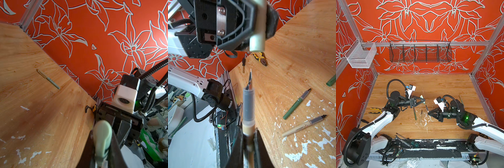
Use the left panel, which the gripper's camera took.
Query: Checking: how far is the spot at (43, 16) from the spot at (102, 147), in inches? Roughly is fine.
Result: 33 in
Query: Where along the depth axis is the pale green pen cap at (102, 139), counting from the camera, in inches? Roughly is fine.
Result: 3 in
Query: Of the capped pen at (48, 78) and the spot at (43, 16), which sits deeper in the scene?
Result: The spot at (43, 16)
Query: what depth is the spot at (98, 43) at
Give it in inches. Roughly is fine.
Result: 26 in
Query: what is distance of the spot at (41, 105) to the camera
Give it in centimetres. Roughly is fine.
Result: 41 cm
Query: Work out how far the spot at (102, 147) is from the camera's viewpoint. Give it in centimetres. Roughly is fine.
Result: 6 cm
